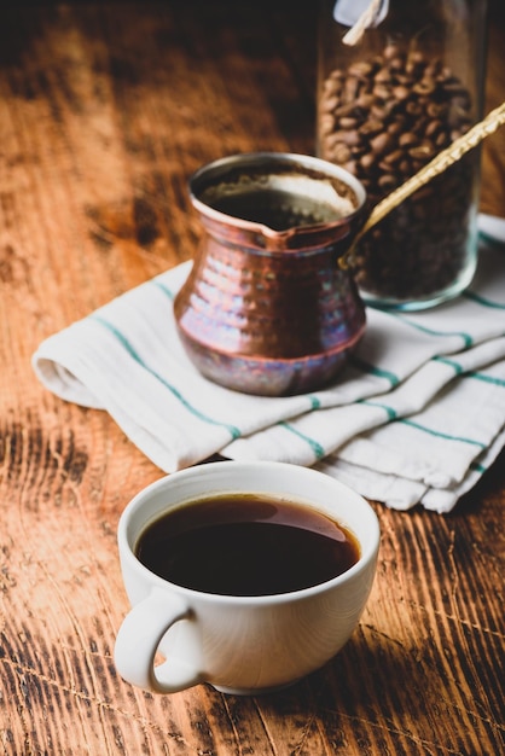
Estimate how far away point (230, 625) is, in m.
0.65
